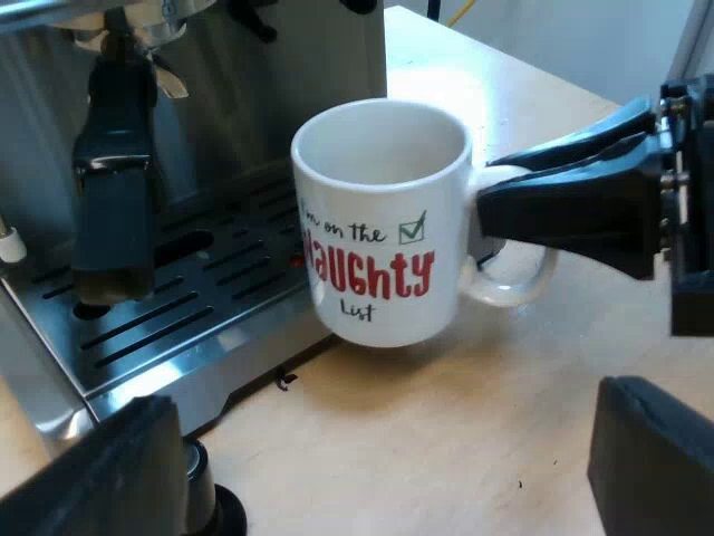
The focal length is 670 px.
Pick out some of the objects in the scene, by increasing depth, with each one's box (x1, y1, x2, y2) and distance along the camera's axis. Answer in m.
1. black portafilter: [71, 35, 156, 305], 0.186 m
2. silver espresso machine: [0, 0, 386, 452], 0.199 m
3. black metal coffee tamper: [184, 439, 247, 536], 0.304 m

